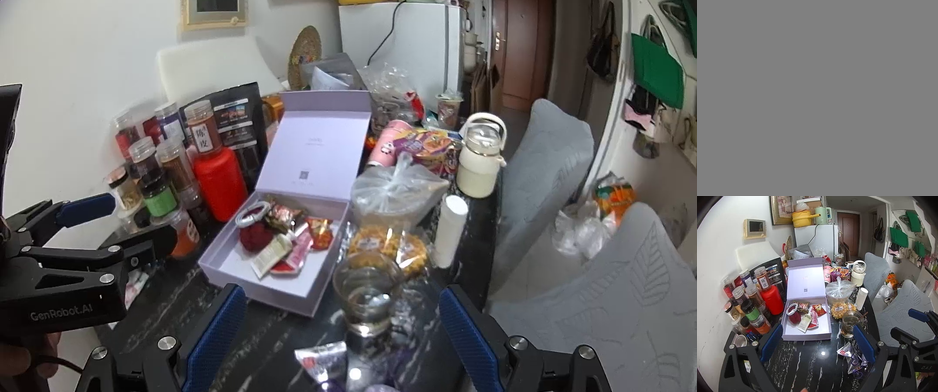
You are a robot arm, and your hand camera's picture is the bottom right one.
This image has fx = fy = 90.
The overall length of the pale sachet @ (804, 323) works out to 10.4 centimetres.
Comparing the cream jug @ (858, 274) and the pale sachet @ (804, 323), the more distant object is the cream jug.
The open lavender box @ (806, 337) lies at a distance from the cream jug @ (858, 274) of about 50.8 centimetres.
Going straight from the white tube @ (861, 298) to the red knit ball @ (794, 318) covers 34.8 centimetres.
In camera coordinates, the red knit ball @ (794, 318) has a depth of 42.3 centimetres.
